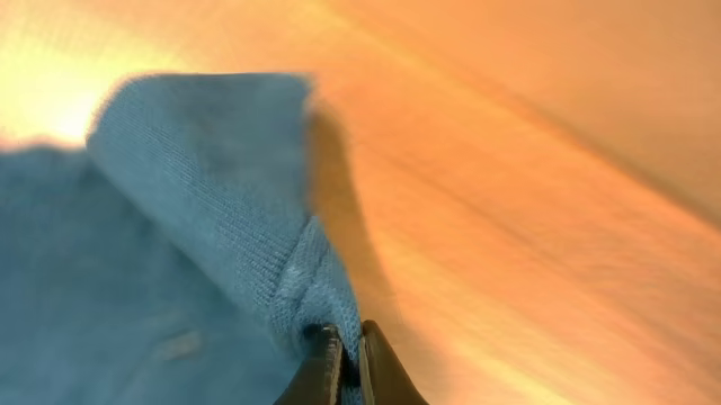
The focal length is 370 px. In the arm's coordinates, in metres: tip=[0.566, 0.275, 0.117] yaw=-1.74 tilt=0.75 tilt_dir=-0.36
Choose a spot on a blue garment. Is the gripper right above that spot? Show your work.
Blue garment: pixel (174, 273)
Spot straight below the gripper: (320, 324)
Gap right in the picture ≈ -0.080 m
Gap up in the picture ≈ 0.025 m
Picture right, in the arm's axes = (cos(yaw), sin(yaw)) = (cos(-1.74), sin(-1.74)) = (-0.168, -0.986)
Picture up, in the arm's axes = (-sin(yaw), cos(yaw)) = (0.986, -0.168)
Move = gap right * picture right + gap up * picture up = -0.080 * (-0.168, -0.986) + 0.025 * (0.986, -0.168) = (0.038, 0.075) m
Goal = tip + move = (0.566, 0.275) + (0.038, 0.075) = (0.604, 0.350) m
Distance to move = sqrt(0.038^2 + 0.075^2) = 0.084 m
Lined up (within 0.02 m)? 0.084 >= 0.02, so no
